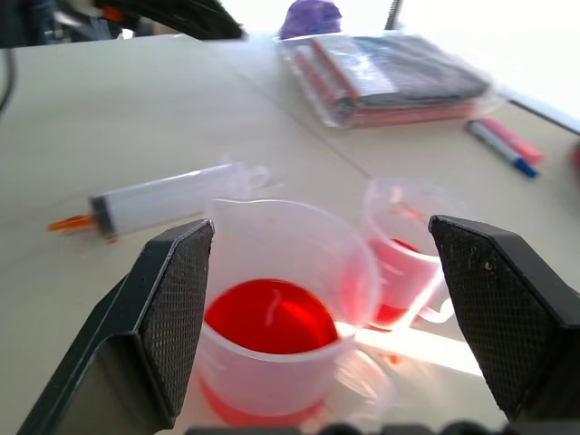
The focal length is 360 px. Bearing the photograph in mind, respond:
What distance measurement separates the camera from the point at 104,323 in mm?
59

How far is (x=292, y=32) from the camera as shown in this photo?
0.642 m

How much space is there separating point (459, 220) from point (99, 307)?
85 mm

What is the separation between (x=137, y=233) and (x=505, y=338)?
29.9 cm

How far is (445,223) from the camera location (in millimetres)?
94

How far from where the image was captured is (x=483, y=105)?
547 mm

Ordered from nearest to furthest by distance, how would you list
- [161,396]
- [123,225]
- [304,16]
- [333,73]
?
[161,396] → [123,225] → [333,73] → [304,16]

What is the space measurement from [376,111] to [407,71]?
0.276 feet

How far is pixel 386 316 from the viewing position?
0.856 ft

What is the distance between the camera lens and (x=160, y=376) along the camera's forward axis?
0.206ft

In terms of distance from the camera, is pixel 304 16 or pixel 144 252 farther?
pixel 304 16

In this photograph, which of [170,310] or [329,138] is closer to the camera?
[170,310]

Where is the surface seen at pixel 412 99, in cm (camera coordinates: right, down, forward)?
(16.8, -15.6, 47.4)

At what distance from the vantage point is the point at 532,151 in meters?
0.468

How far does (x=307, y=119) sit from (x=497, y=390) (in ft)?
1.632

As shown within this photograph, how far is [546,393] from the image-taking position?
0.061 m

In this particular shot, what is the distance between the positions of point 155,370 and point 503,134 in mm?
561

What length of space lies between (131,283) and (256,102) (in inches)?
20.58

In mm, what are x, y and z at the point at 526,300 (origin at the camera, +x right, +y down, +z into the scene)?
(43, 15, 63)

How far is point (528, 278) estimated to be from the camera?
63mm

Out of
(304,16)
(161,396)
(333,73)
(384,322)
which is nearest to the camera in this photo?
(161,396)

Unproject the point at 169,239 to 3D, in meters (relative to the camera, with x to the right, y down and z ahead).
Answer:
(-0.025, 0.005, 0.077)
